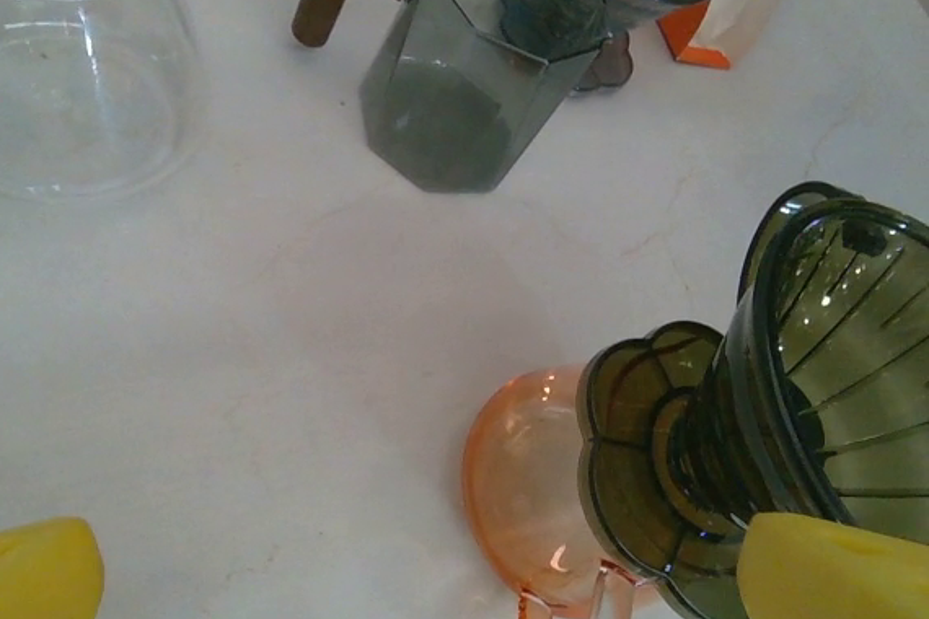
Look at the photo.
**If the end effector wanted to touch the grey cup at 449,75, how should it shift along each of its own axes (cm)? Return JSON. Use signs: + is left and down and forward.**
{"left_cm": -1.4, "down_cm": -4.4, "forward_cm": 21.7}

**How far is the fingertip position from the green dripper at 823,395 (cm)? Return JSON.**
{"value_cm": 15.4}

